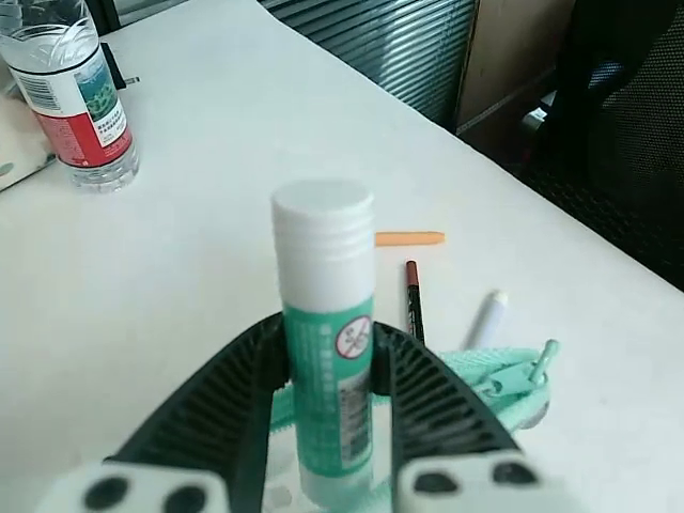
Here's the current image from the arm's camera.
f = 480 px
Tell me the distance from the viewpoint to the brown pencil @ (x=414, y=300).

It's 15.2 inches away.

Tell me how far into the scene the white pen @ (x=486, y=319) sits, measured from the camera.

15.1 inches or so.

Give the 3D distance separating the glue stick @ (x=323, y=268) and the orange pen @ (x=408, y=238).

12.4 inches or so.

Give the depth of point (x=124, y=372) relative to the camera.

13.2 inches.

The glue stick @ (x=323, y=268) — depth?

It's 4.4 inches away.

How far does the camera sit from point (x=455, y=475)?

I'd estimate 3.1 inches.

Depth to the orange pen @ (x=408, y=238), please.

The camera is 16.5 inches from the orange pen @ (x=408, y=238).

